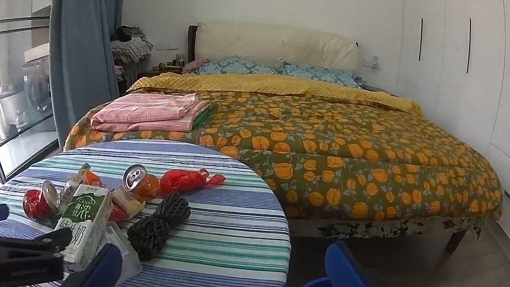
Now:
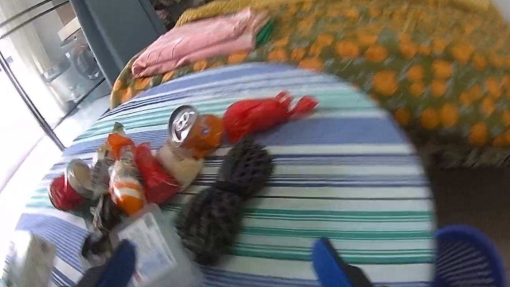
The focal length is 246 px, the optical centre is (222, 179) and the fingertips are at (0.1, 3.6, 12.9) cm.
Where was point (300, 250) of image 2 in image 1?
[201, 259]
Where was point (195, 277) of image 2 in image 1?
[136, 267]
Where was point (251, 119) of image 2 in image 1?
[179, 183]
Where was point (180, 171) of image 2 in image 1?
[129, 206]
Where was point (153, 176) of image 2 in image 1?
[111, 205]
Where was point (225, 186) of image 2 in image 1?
[160, 217]
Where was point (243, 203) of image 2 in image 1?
[169, 229]
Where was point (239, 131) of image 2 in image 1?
[170, 189]
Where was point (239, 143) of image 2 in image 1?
[170, 195]
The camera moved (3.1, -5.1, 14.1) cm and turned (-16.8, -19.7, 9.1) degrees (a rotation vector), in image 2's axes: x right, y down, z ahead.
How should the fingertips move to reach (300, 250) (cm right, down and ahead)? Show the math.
Match in image 1: (201, 259)
Lens distortion: small
Corrected for the turn = (201, 259) rotated by (16.8, 19.7, -9.1) degrees = (293, 181)
Shift in y = 181 - 250 = -69 px
Pixels from centre = 181 - 179 = 2 px
Depth = (focal length * move down - pixels from centre * move ahead) / shift = (246 * (-5.1) - 2 * 14.1) / (-69) = (-1254.6 - 28.2) / (-69) = -1282.8 / (-69) = 18.6 cm
Right of the camera ~ 6.4 cm
Down from the camera ~ 5.7 cm
Offset = (right, down, depth) - fingertips = (6.4, 5.7, 18.6) - (0.1, 3.6, 12.9) = (6.3, 2.1, 5.7) cm
Between the fingers? no
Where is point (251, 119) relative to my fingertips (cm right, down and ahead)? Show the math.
Match in image 1: (179, 183)
Lens distortion: too large to triangulate
Depth ~ 28.7 cm
Right of the camera ~ 3.5 cm
Down from the camera ~ -7.2 cm
Offset = (right, down, depth) - fingertips = (3.5, -7.2, 28.7) - (0.1, 3.6, 12.9) = (3.4, -10.8, 15.8) cm
Between the fingers? no
